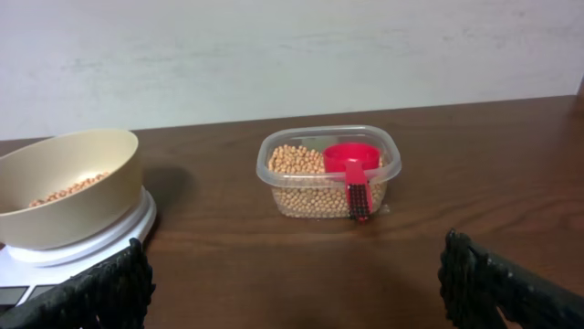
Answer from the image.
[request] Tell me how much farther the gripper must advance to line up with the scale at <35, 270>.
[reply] About 6.0 inches along the axis.
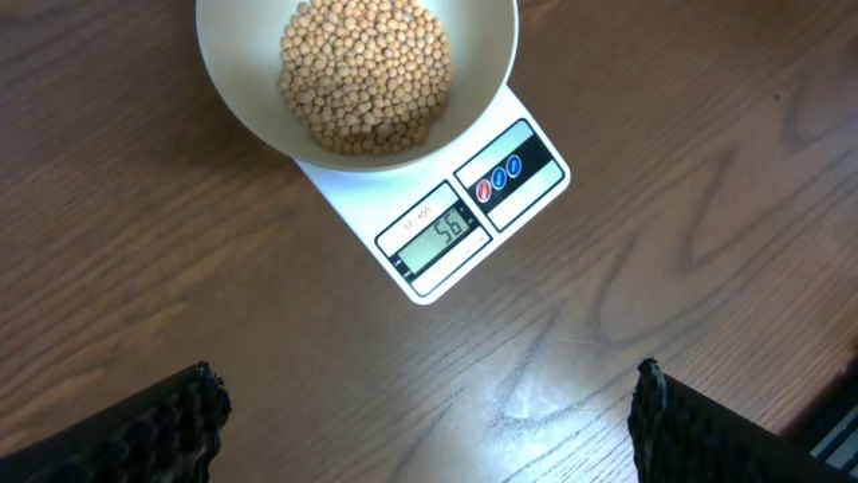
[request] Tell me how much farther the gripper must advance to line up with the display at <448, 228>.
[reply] About 8.4 inches along the axis.
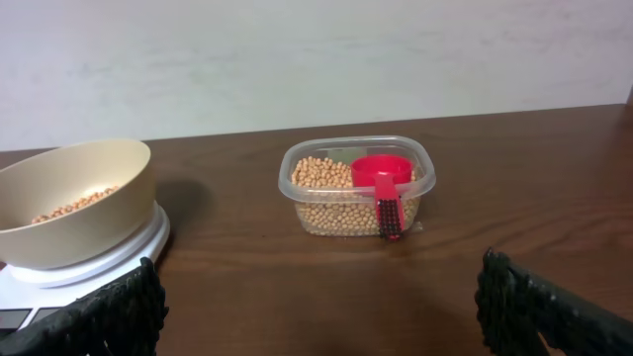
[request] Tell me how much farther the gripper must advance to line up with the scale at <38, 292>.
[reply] About 6.0 inches along the axis.
